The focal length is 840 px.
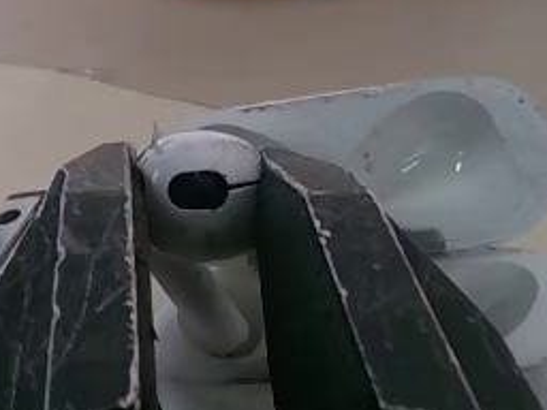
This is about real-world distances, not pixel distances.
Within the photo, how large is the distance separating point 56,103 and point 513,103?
1.107ft

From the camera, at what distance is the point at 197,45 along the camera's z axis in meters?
0.426

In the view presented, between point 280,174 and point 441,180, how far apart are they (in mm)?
29

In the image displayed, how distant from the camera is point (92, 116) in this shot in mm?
392

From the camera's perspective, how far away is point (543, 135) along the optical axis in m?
0.107

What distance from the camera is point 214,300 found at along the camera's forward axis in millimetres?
105

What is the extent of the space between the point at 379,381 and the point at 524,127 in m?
0.053

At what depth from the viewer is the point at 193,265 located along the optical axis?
0.101m

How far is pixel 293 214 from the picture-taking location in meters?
0.084

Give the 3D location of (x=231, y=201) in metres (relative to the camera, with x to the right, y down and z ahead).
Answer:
(-0.005, 0.000, 0.096)

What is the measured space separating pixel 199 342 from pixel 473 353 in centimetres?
4.7

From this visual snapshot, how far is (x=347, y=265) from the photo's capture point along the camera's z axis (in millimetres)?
74

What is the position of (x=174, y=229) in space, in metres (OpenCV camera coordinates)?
(-0.011, 0.003, 0.096)

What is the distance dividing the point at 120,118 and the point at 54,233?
32.0 cm

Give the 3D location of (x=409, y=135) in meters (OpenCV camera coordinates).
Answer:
(0.017, -0.009, 0.110)

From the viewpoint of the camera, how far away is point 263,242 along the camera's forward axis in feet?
0.313

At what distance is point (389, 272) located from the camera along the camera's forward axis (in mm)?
74
